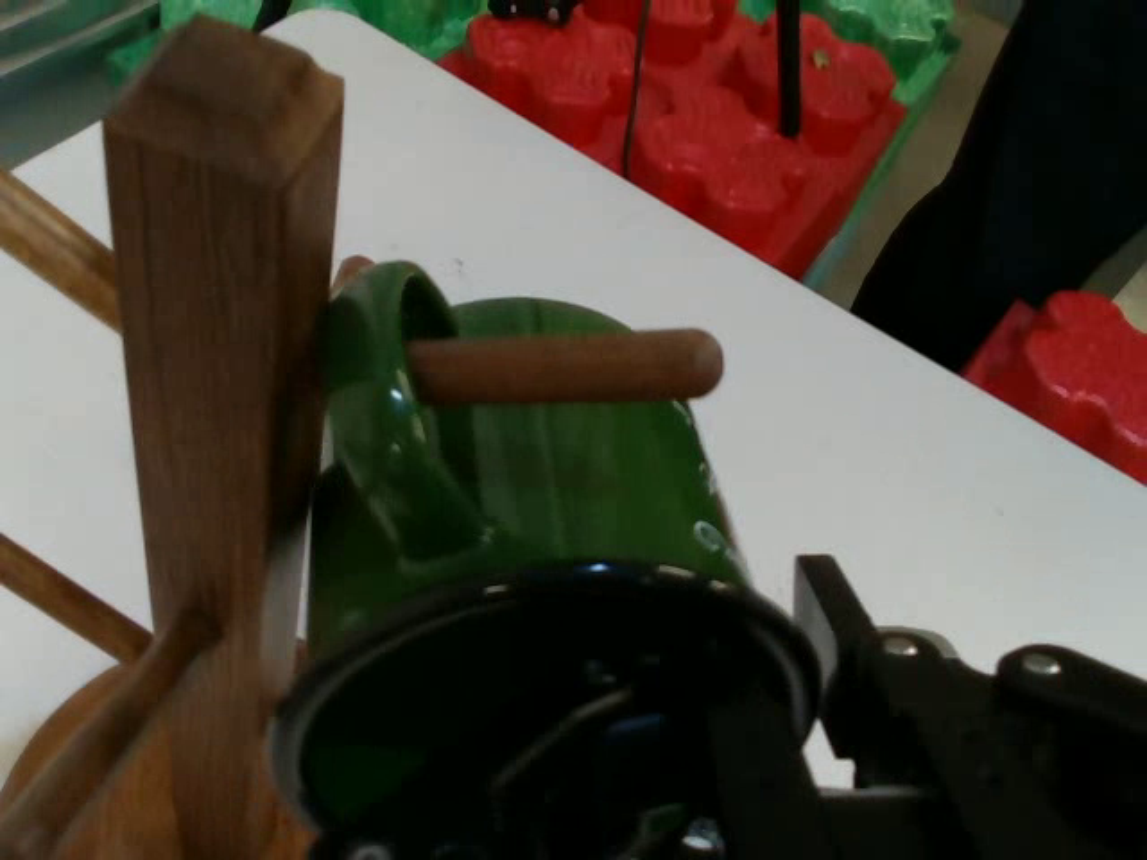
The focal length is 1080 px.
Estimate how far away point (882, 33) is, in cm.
99.4
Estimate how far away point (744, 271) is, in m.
0.640
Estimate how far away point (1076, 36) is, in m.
0.852
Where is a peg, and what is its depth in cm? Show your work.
Pixel: (567, 366)
Edges: (413, 370), (723, 363)
Apparent size = sqrt((723 - 413)^2 + (370 - 363)^2) = 310 px
Real size ≈ 4.2 cm
Distance = focal length * real size / apparent size = 1080 * 4.2 / 310 = 14.6 cm
